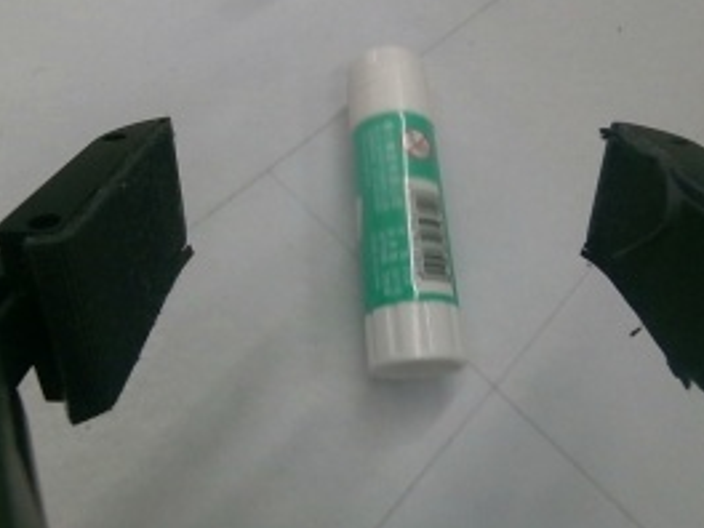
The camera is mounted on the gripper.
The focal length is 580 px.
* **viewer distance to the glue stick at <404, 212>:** 15.2 centimetres.
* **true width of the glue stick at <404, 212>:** 2.3 centimetres.
